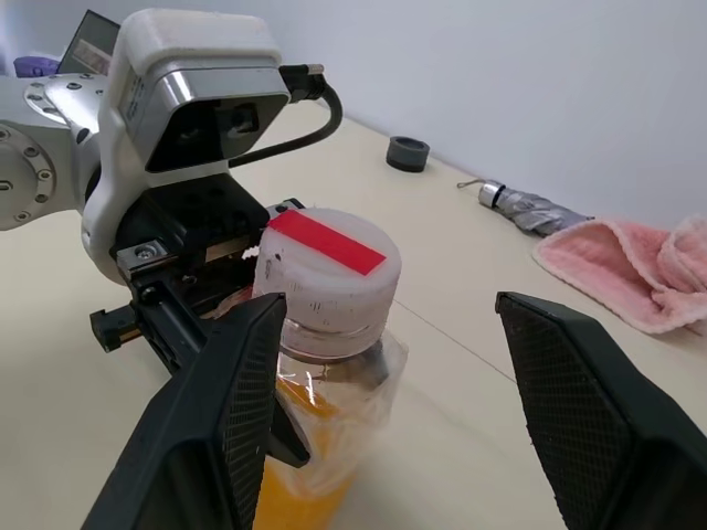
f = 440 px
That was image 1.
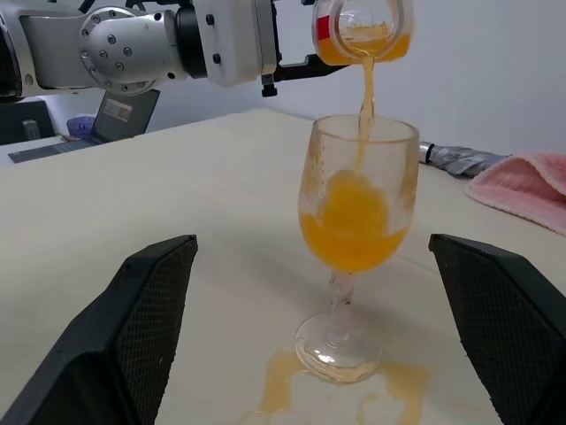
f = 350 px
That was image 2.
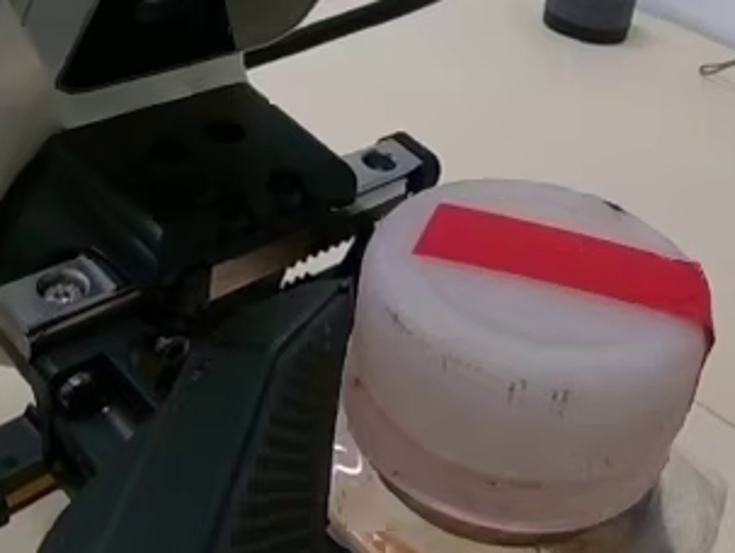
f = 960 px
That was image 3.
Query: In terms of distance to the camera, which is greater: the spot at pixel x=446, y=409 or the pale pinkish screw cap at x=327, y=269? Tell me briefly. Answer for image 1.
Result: The more distant is the spot at pixel x=446, y=409.
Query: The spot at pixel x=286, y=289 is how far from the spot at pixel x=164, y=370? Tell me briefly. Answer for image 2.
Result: Roughly 264 millimeters in a straight line.
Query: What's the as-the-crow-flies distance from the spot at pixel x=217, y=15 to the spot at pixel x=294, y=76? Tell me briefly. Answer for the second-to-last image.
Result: Just about 82 millimeters.
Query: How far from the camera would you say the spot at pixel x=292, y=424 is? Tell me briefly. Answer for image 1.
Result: The spot at pixel x=292, y=424 sits about 129 millimeters away.
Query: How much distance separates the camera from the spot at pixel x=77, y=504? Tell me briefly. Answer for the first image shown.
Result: About 208 millimeters from the camera.
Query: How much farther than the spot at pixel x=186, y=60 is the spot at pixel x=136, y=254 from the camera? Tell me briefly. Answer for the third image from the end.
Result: 28 millimeters behind.
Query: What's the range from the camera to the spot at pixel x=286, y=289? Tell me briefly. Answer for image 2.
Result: Looks like 335 millimeters.
